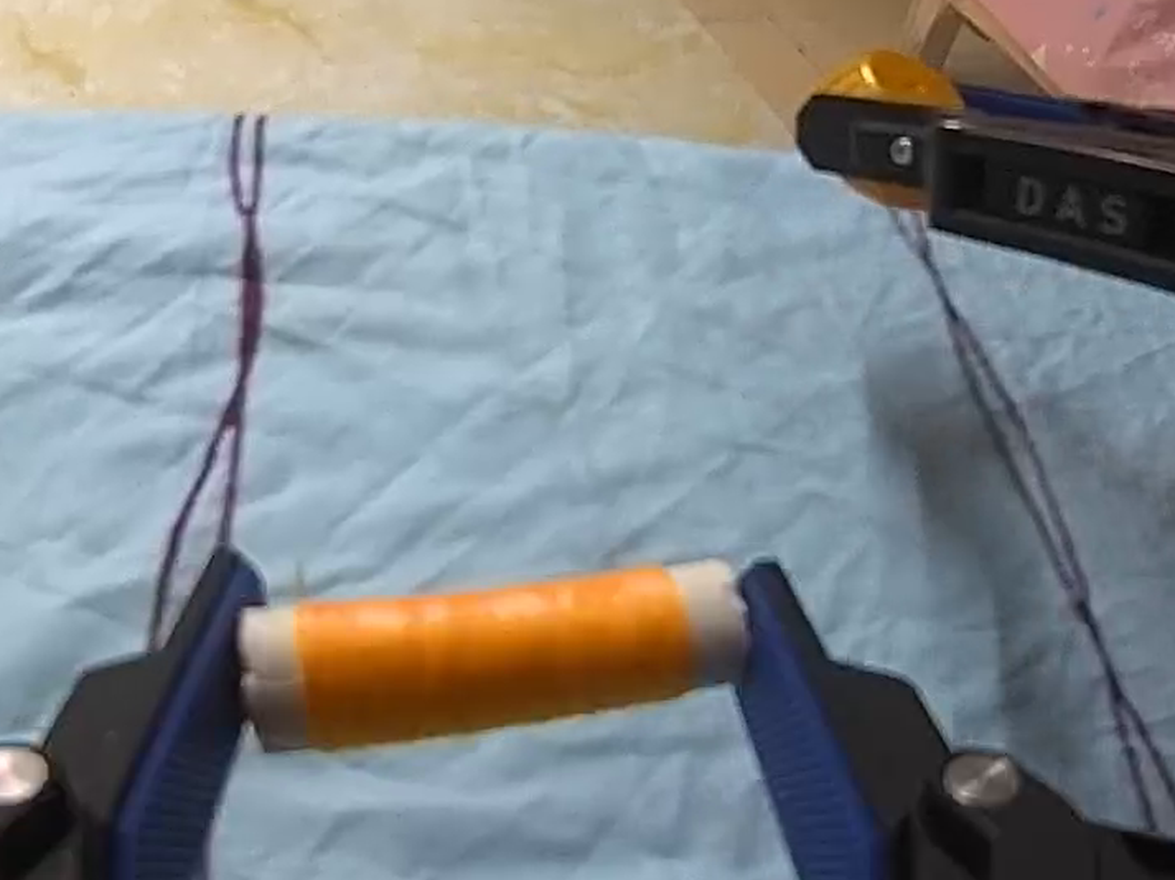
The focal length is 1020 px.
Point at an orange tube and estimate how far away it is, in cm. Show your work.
Position in the image: (373, 668)
Edges: (486, 590), (500, 725)
Apparent size = √((500 − 486)² + (725 − 590)²) = 136 px
True size ≈ 1.5 cm
Depth = focal length × true size ÷ apparent size = 1020 × 1.5 ÷ 136 = 11.2 cm
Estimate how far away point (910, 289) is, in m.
0.285
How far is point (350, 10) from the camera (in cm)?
183.7
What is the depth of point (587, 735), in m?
0.183
